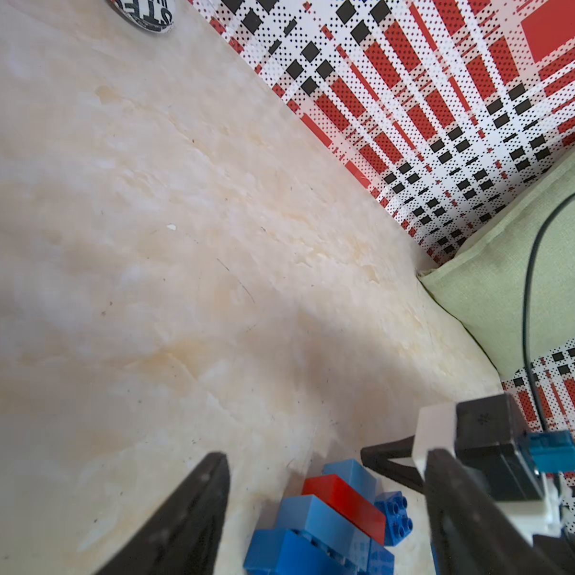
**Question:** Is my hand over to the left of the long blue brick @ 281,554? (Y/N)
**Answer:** N

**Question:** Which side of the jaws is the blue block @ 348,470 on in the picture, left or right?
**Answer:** right

